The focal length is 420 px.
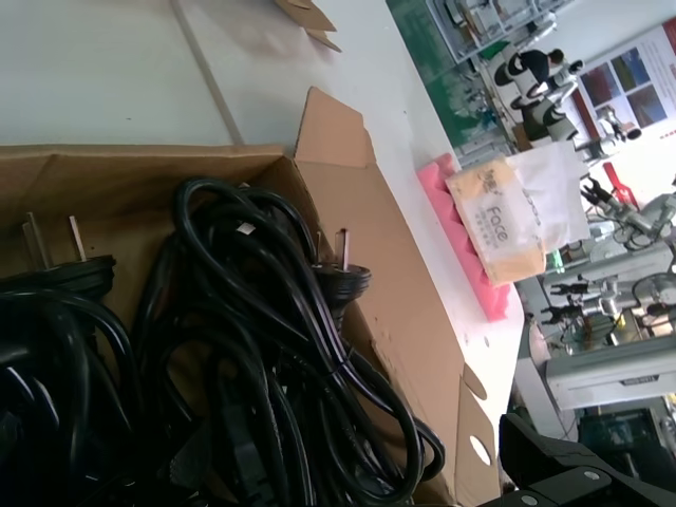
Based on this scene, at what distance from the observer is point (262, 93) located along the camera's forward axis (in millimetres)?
313

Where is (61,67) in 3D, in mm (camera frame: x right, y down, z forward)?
(-133, -91, 196)

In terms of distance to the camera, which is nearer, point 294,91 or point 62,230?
point 62,230

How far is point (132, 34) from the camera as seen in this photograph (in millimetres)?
239

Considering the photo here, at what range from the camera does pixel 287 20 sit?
389 millimetres

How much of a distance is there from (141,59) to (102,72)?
31 mm

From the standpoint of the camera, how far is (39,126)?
6.94 inches

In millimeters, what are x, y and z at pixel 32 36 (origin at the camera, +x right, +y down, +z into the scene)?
(-143, -102, 190)

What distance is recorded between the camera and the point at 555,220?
522mm

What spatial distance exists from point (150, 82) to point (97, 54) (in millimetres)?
28

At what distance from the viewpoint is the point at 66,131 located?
0.18 meters

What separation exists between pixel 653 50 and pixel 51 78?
484.6cm

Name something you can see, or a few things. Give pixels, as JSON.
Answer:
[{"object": "cables", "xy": [263, 349]}]

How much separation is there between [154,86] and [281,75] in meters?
0.13

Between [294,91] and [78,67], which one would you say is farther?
[294,91]

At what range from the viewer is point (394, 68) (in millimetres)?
590

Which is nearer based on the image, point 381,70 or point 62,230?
point 62,230

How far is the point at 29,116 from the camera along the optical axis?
174 mm
